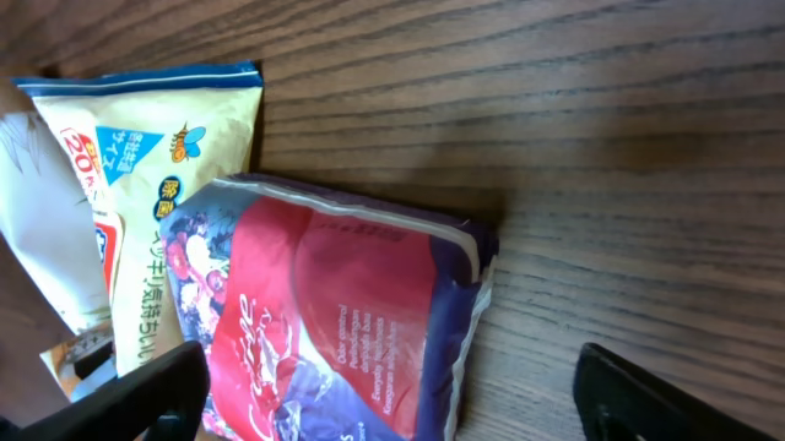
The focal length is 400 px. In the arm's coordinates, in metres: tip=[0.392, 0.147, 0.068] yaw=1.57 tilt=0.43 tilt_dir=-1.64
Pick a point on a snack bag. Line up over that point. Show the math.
Snack bag: pixel (331, 281)
Spot straight below the gripper: (418, 317)
Offset right in the picture ≈ -0.029 m
Offset up in the picture ≈ 0.004 m
Picture right, in the arm's axes = (cos(yaw), sin(yaw)) = (cos(1.57), sin(1.57)) = (0.001, 1.000)
Picture up, in the arm's axes = (-sin(yaw), cos(yaw)) = (-1.000, 0.001)
Move = offset right × picture right + offset up × picture up = -0.029 × (0.001, 1.000) + 0.004 × (-1.000, 0.001) = (-0.004, -0.029) m
Target = tip + move = (0.392, 0.147) + (-0.004, -0.029) = (0.388, 0.118) m
Distance to move = √((-0.004)² + (-0.029)²) = 0.029 m
Lined up to begin with (within 0.02 m)? 0.029 ≥ 0.02, so no
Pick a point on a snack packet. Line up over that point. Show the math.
Snack packet: pixel (50, 240)
Spot straight below the gripper: (418, 317)
Offset right in the picture ≈ -0.240 m
Offset up in the picture ≈ -0.034 m (measured parallel to the ground, though from here the point appears above the landing spot)
Picture right, in the arm's axes = (cos(yaw), sin(yaw)) = (cos(1.57), sin(1.57)) = (0.001, 1.000)
Picture up, in the arm's axes = (-sin(yaw), cos(yaw)) = (-1.000, 0.001)
Move = offset right × picture right + offset up × picture up = -0.240 × (0.001, 1.000) + (-0.034) × (-1.000, 0.001) = (0.034, -0.240) m
Target = tip + move = (0.392, 0.147) + (0.034, -0.240) = (0.426, -0.093) m
Distance to move = √(0.034² + (-0.240)²) = 0.242 m
Lined up to begin with (within 0.02 m)? 0.242 ≥ 0.02, so no
